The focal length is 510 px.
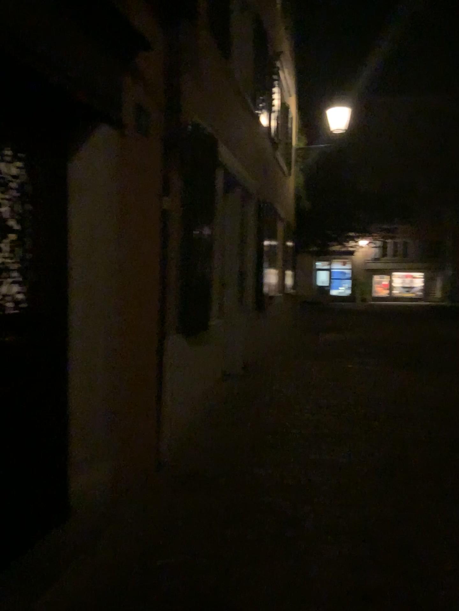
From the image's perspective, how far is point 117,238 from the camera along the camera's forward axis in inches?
104

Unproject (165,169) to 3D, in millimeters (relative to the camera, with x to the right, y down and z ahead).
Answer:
(-396, -808, 3182)

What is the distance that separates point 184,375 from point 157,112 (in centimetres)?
180

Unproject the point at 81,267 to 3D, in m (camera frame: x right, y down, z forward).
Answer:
(-0.74, -0.16, 2.57)

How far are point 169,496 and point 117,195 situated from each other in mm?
1719

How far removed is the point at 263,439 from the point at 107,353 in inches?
70.2

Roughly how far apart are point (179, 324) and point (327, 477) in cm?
139

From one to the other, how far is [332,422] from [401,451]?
0.73 m

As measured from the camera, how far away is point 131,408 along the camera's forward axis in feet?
9.15

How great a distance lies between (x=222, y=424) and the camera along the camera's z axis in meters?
4.25

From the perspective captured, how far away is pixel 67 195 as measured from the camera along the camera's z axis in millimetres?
2490

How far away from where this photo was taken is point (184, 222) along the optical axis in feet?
11.4

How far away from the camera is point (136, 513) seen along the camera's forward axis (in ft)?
8.90

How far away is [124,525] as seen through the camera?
102 inches

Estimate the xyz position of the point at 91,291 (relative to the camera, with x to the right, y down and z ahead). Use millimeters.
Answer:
(-698, -39, 2586)

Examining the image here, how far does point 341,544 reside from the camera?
2.51m

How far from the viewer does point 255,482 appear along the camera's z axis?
3180mm
